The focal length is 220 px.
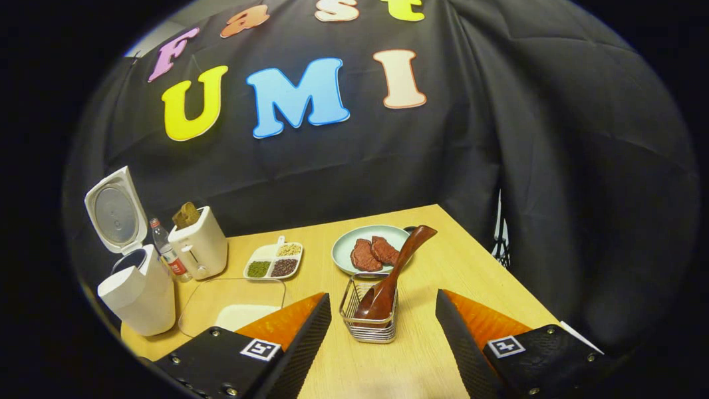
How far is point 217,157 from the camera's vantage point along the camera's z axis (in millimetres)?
685

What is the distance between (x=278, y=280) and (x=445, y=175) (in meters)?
0.719

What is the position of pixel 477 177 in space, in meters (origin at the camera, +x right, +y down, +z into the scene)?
(0.475, -0.104, 0.739)

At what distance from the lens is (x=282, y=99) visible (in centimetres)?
66.5

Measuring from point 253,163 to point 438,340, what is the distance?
0.793 metres

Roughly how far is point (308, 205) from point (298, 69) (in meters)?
0.589

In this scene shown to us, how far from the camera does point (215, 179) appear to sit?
2.321 feet

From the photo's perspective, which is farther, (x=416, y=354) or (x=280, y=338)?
(x=416, y=354)

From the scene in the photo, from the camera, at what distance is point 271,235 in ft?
2.225

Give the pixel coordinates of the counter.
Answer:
[380, 375]

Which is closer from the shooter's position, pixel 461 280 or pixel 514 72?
pixel 461 280

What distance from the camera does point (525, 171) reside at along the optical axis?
22.03 inches

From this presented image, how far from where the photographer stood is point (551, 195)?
1.589ft

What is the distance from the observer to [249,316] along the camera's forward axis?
32.1 cm

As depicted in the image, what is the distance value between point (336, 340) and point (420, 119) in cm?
80.1

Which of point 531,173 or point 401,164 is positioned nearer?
point 531,173

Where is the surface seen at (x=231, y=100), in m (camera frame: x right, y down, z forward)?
(-0.474, -0.415, 0.624)

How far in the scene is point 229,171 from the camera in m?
0.712
